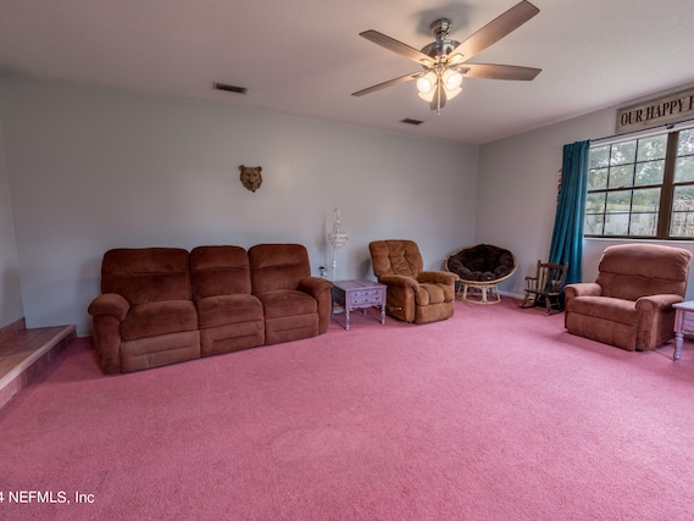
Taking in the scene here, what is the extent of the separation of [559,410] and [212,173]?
4.11 m

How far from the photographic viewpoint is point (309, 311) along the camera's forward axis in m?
3.41

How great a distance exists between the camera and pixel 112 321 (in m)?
2.56

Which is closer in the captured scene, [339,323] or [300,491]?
[300,491]

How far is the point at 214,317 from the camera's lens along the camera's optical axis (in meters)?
2.94

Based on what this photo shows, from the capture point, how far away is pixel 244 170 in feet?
13.1

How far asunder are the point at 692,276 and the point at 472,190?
10.6ft

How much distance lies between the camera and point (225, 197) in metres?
3.97

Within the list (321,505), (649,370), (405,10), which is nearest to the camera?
(321,505)

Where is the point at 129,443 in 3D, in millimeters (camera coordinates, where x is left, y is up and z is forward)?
(1223, -1031, 1785)

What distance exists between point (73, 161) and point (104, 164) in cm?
26

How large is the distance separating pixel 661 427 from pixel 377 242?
10.9 feet

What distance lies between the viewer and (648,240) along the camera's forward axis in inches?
149

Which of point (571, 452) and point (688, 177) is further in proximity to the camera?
point (688, 177)

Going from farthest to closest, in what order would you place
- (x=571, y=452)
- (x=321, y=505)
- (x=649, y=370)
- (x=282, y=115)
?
(x=282, y=115)
(x=649, y=370)
(x=571, y=452)
(x=321, y=505)

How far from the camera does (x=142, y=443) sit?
1.79m

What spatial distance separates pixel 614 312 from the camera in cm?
313

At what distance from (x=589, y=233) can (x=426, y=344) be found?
3.10 m

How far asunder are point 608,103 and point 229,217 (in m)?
4.89

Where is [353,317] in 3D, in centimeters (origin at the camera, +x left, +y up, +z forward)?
(-8, -77, 425)

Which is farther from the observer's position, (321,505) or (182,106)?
(182,106)

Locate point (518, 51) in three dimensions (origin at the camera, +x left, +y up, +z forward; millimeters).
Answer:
(-1456, 1766, 2652)

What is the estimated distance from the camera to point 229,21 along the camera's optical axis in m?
2.28
